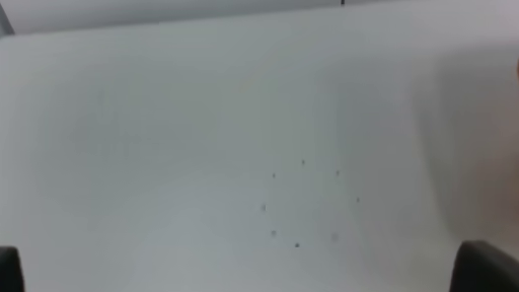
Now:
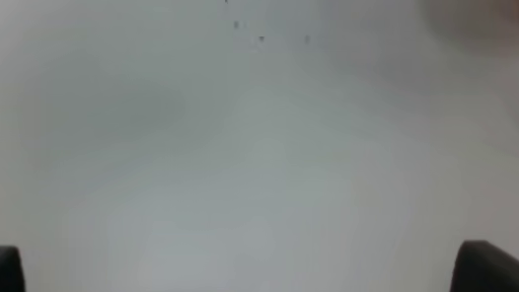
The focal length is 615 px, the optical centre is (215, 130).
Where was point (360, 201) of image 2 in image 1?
out of view
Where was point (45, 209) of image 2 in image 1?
out of view
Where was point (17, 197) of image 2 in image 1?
out of view
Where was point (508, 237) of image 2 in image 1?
out of view
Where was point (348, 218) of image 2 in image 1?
out of view
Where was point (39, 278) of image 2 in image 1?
out of view
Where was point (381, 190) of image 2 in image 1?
out of view
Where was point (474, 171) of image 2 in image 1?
out of view
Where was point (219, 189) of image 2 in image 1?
out of view
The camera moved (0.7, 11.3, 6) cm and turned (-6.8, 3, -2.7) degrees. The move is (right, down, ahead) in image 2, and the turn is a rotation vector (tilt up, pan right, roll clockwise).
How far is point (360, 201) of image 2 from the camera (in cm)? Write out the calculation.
Same point in image 1: out of view, so can't triangulate
Estimated depth ~ 34.0 cm
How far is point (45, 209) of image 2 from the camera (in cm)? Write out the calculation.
Same point in image 1: out of view, so can't triangulate
Estimated depth ~ 36.2 cm
